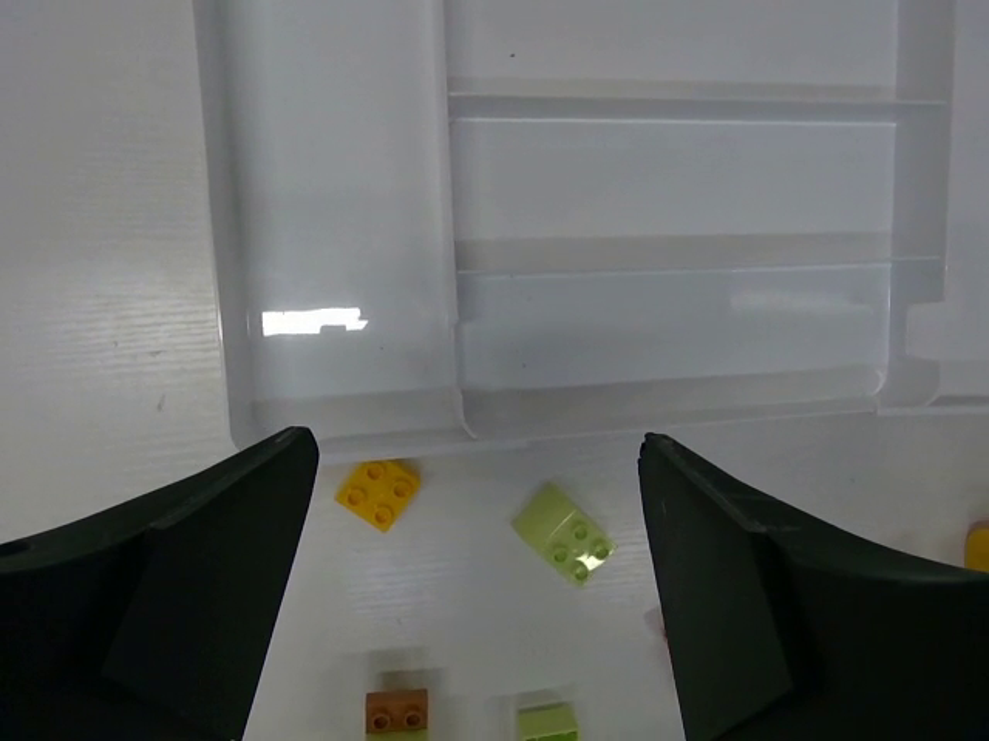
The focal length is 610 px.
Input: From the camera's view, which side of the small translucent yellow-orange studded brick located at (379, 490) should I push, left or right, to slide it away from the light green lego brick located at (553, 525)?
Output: Right.
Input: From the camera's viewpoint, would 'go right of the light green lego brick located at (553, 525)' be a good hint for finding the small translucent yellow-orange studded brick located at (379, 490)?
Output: No.
